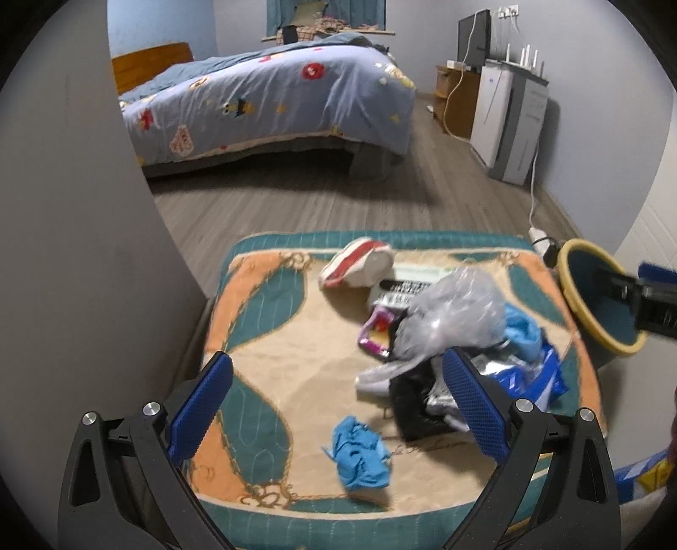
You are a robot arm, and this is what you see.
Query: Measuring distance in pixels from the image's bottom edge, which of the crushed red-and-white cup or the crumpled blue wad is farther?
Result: The crushed red-and-white cup.
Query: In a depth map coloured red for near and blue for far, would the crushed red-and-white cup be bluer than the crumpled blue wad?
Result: Yes.
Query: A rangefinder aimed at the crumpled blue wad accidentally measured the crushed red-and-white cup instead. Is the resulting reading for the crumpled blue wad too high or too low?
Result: Too high.
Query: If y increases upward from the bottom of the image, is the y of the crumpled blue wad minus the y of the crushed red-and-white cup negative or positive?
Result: Negative.
